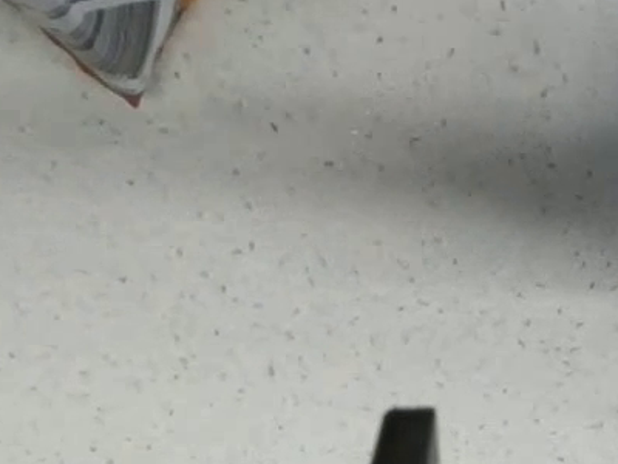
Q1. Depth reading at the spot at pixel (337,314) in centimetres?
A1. The spot at pixel (337,314) lies at roughly 40.2 cm from the camera.

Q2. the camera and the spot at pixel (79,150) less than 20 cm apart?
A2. nope

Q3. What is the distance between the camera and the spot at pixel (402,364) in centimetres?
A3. From where the picture was taken, the spot at pixel (402,364) is about 41.0 cm away.

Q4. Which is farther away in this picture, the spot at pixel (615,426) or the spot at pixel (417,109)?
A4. Between the spot at pixel (615,426) and the spot at pixel (417,109), the more distant from the lens is the spot at pixel (615,426).

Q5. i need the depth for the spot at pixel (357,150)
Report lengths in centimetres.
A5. The spot at pixel (357,150) is at a depth of 36.4 cm.

